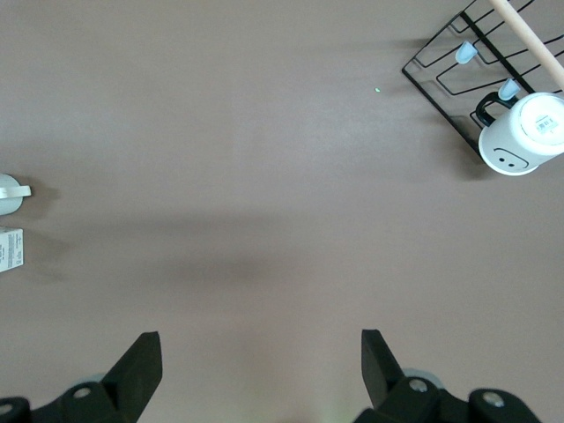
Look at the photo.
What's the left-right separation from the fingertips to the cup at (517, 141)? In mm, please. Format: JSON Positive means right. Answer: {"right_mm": 318}
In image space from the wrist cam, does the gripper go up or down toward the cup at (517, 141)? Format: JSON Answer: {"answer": "up"}
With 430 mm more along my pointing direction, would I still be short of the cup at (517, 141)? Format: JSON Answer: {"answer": false}
